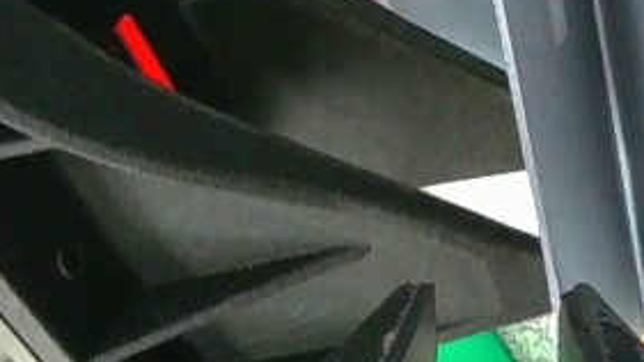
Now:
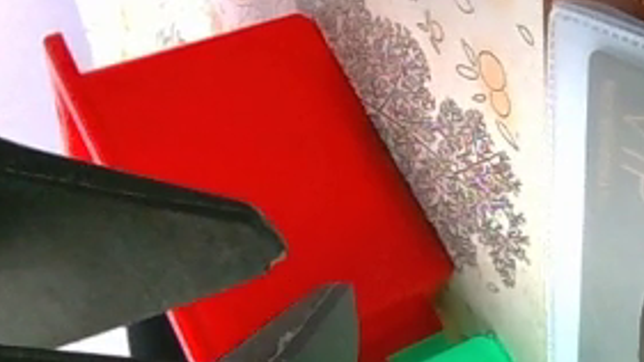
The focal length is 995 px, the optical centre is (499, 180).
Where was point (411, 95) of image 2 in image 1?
hidden
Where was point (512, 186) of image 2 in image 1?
hidden
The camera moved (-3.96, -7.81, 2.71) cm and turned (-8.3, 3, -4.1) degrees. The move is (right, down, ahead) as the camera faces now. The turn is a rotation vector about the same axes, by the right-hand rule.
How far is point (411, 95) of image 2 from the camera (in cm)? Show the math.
Same point in image 1: hidden, so can't triangulate
Depth by eye ≈ 27.5 cm
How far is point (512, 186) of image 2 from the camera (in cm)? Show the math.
Same point in image 1: hidden, so can't triangulate
Depth by eye ≈ 24.5 cm
